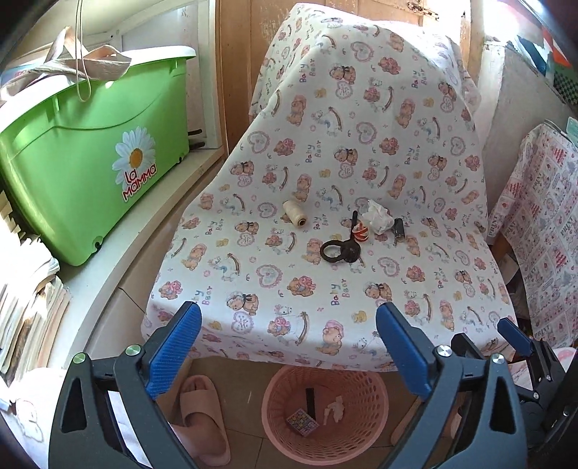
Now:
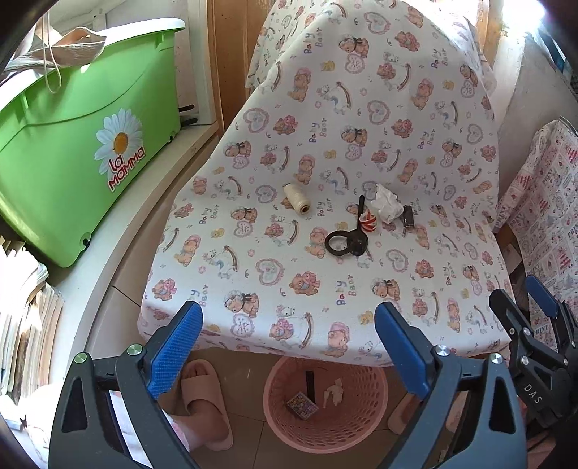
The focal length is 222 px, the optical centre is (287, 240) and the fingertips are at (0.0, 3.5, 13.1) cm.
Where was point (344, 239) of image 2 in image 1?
[338, 248]
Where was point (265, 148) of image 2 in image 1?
[266, 167]
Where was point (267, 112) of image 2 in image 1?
[268, 135]
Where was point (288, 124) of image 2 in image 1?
[287, 146]
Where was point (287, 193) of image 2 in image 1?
[286, 209]
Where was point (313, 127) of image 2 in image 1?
[308, 148]
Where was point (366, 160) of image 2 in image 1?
[357, 178]
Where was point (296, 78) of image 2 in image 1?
[293, 104]
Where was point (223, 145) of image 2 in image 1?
[229, 164]
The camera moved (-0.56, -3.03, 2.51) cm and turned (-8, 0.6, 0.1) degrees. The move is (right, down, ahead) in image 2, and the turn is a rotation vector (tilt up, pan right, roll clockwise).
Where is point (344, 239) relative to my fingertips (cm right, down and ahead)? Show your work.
Match in image 1: (338, 248)
Lens distortion: small
With the camera's turn undone = (338, 248) rotated by (8, -0.6, -0.1) degrees = (336, 217)
Parallax in y = 217 - 239 = -22 px
Pixels from centre = 217 - 240 = -23 px
Depth = (focal length · move down - pixels from centre · move ahead) / parallax = (222 · (-3.03) - (-23) · 2.51) / (-22) = (-672.66 - (-57.73)) / (-22) = -614.93 / (-22) = 28.0 cm
Right of the camera ≈ 7.4 cm
Down from the camera ≈ -0.2 cm
Offset = (right, down, depth) - fingertips = (7.4, -0.2, 28.0) - (0.0, 3.5, 13.1) = (7.4, -3.7, 14.9) cm
Between the fingers? no
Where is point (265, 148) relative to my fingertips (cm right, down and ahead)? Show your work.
Match in image 1: (266, 167)
Lens distortion: too large to triangulate
Depth ≈ 29.4 cm
Right of the camera ≈ -3.1 cm
Down from the camera ≈ -13.1 cm
Offset = (right, down, depth) - fingertips = (-3.1, -13.1, 29.4) - (0.0, 3.5, 13.1) = (-3.1, -16.6, 16.3) cm
Between the fingers? no
